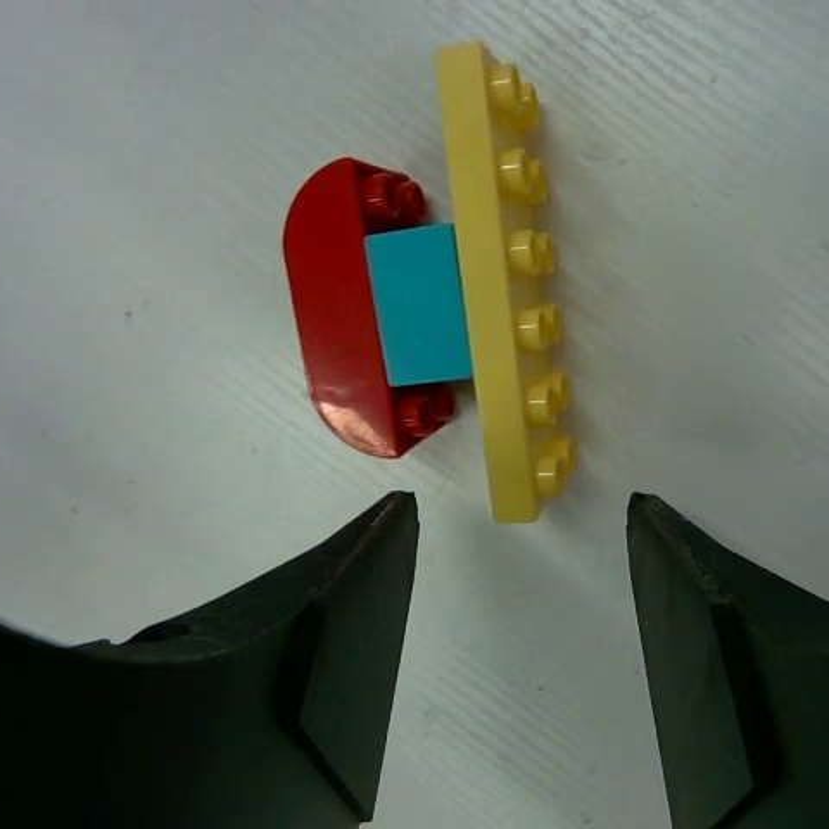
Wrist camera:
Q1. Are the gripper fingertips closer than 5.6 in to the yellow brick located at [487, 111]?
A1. yes

